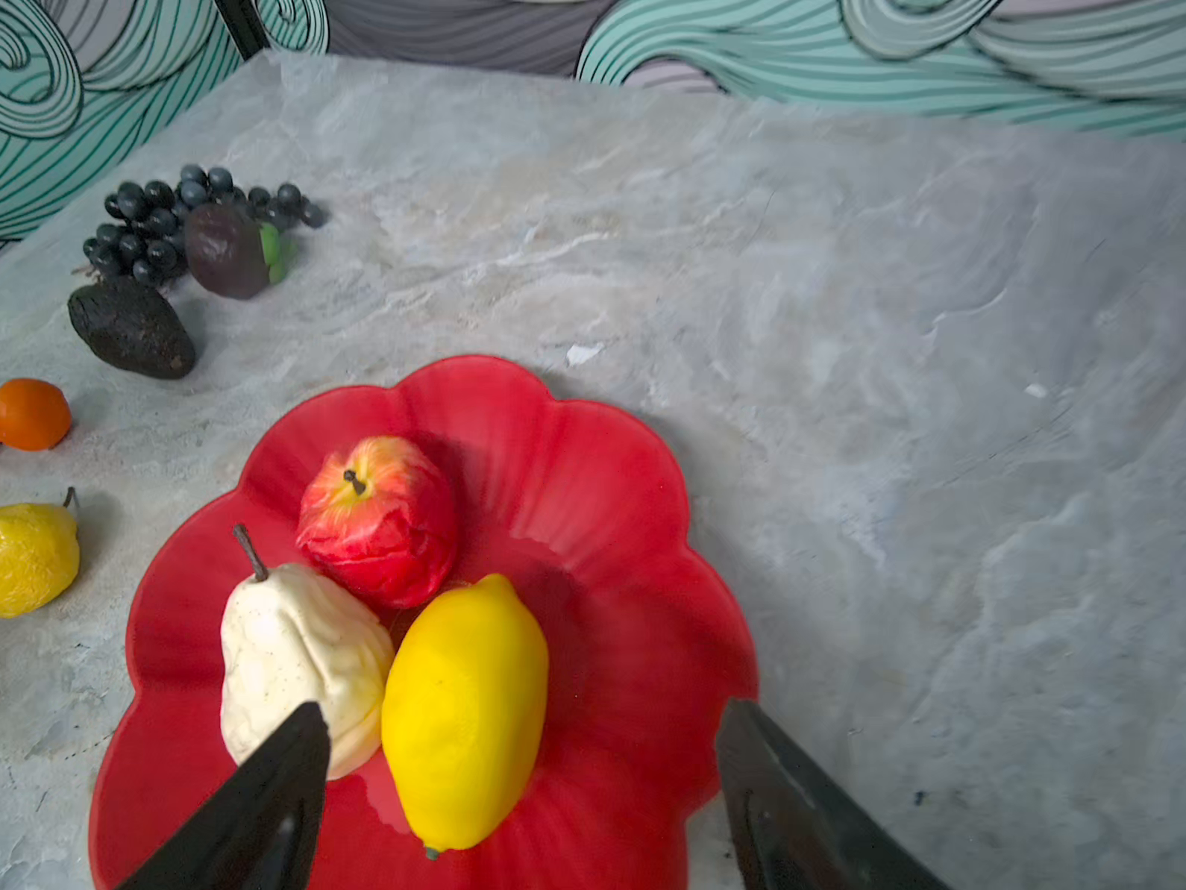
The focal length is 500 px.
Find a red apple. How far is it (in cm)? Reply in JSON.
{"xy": [379, 508], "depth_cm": 20.5}
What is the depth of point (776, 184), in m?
0.39
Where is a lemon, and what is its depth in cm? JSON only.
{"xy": [6, 554], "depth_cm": 25.1}
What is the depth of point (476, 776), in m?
0.17
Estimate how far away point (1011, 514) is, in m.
0.24
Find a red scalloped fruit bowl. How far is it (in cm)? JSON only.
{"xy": [568, 483], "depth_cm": 25.2}
